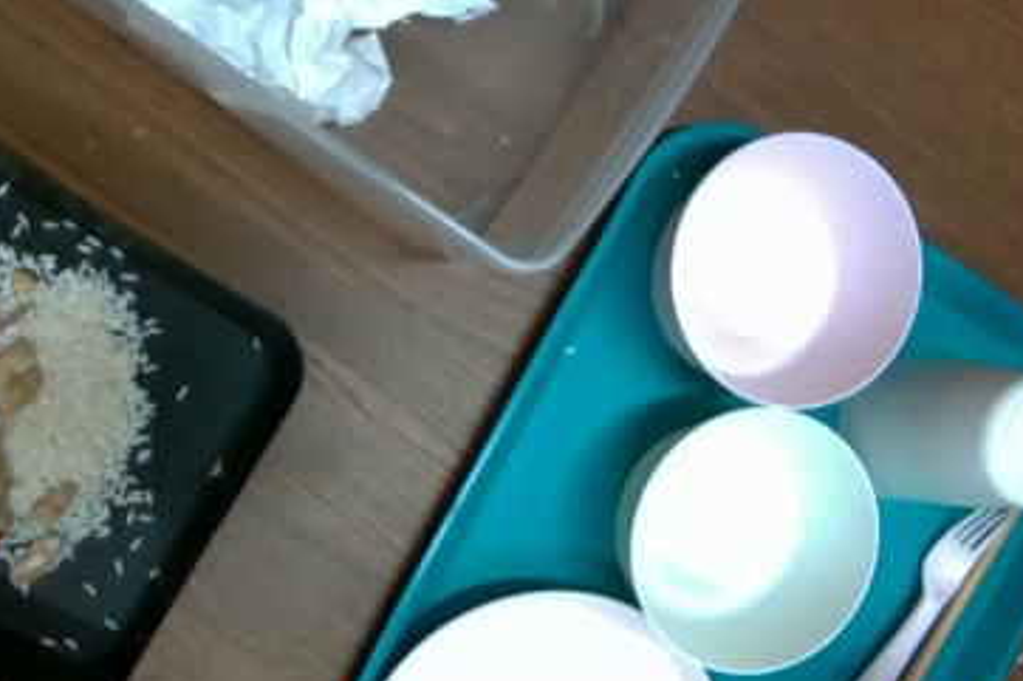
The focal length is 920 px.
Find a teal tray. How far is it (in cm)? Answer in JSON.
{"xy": [611, 391], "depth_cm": 44.0}
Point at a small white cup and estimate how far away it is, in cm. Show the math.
Position in the image: (787, 269)
Edges: (720, 379), (872, 161)
Span in pixels = √((872 - 720)² + (379 - 161)²) = 266 px
Real span ≈ 11.5 cm
Distance from the camera = focal length · real span / span in pixels = 920 · 11.5 / 266 = 39.8 cm
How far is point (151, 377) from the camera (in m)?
0.403
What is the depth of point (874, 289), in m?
0.422
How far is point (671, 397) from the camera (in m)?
0.446
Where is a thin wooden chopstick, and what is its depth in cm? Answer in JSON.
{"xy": [982, 569], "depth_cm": 47.5}
